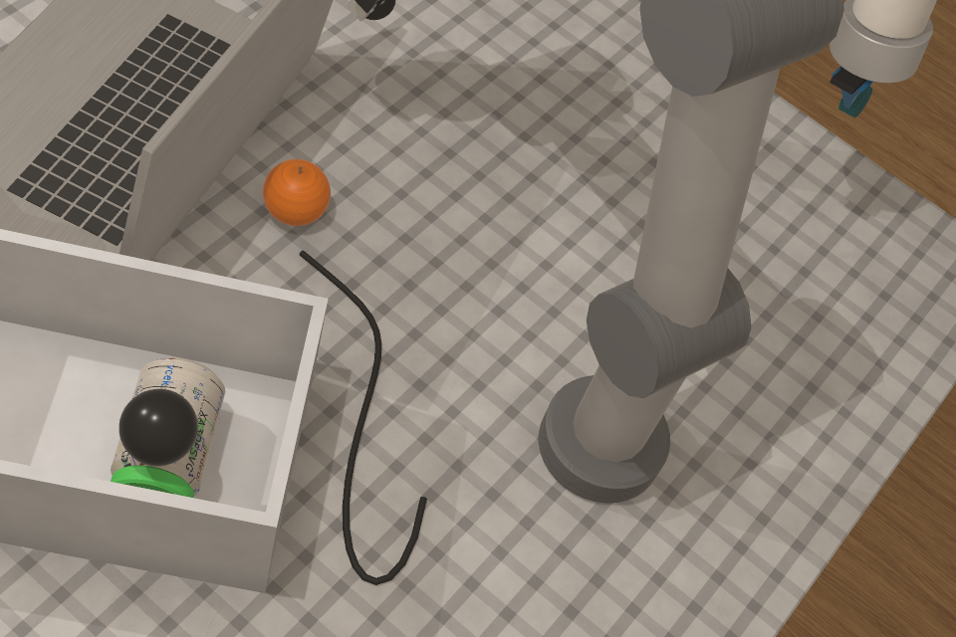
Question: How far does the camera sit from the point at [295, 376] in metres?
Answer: 1.172

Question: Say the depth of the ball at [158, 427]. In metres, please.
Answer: 0.994

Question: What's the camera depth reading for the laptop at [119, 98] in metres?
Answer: 1.297

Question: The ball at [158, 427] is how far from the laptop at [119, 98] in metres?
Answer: 0.428

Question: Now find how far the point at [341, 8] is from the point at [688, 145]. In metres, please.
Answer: 0.644

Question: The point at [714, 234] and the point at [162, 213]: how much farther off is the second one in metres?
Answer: 0.214

